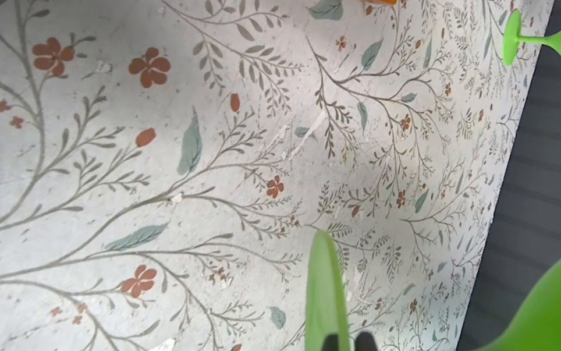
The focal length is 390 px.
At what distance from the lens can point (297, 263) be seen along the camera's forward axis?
0.289m

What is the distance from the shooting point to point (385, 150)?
336mm

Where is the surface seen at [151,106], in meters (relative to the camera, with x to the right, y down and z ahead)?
(-0.056, -0.030, 0.185)

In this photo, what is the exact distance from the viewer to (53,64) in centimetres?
15.6

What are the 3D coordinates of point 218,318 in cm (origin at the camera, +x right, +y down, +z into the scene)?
(-3.4, 7.8, 25.1)

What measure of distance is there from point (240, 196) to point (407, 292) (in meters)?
0.296

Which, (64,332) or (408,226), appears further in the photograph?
(408,226)

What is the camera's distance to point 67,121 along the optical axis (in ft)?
0.541

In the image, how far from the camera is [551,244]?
64.5cm

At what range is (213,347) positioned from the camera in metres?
0.255

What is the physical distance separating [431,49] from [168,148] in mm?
267

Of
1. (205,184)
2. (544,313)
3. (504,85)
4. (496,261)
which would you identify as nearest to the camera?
(544,313)

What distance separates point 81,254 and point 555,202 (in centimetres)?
74.3

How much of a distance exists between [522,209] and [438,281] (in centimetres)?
30.0

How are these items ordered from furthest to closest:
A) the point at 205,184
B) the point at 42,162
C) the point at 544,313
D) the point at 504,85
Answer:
the point at 504,85, the point at 205,184, the point at 42,162, the point at 544,313

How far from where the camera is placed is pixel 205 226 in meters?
0.224

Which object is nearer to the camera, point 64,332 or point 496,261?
point 64,332

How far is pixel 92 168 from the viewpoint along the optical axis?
0.177m

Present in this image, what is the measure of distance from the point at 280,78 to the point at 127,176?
0.312ft

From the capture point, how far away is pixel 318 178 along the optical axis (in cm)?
28.1

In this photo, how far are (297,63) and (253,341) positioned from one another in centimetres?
17.4

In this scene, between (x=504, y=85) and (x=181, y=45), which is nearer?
(x=181, y=45)

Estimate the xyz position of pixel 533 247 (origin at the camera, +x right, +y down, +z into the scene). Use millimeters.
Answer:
(462, 124, 664)
